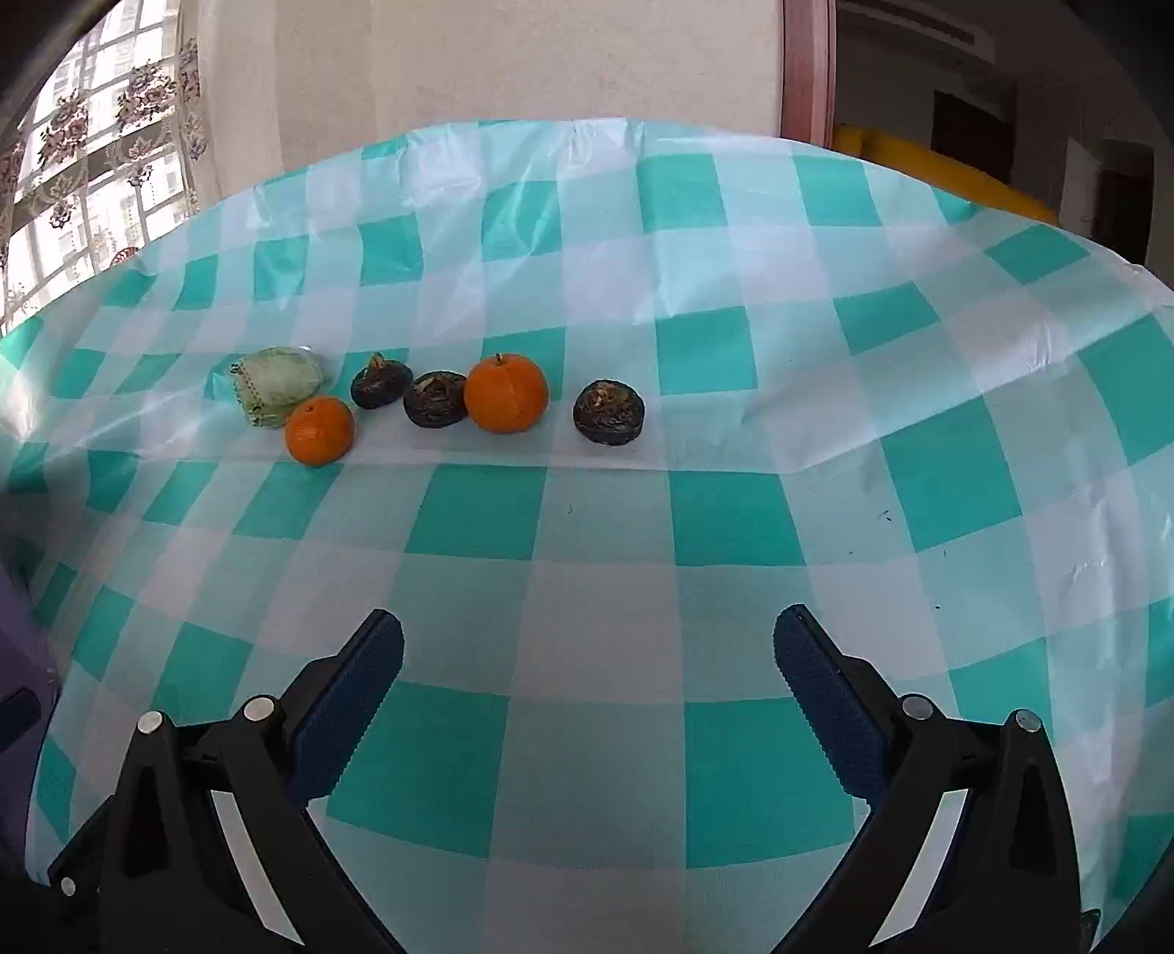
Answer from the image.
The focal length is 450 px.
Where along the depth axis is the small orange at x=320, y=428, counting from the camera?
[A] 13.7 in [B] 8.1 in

B

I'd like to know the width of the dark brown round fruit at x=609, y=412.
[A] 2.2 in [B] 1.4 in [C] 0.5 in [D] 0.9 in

B

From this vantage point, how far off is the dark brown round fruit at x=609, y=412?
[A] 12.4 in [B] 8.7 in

B

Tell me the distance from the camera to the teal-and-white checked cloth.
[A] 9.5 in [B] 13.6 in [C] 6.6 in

C

